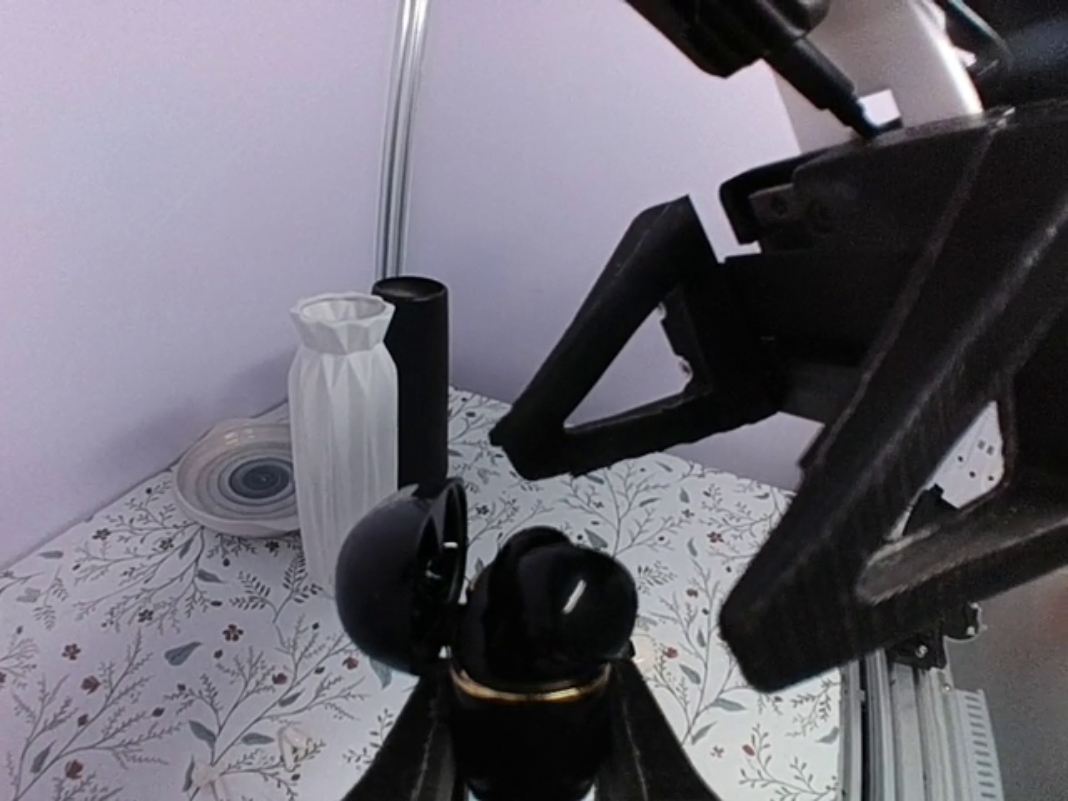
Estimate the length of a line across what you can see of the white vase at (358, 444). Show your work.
Physical size ~ 7.5 cm
Edges: (292, 444), (396, 444)
Size in pixels = 396 - 292 = 104 px
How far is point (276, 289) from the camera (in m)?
0.647
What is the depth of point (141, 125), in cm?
40.2
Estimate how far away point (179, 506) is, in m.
0.493
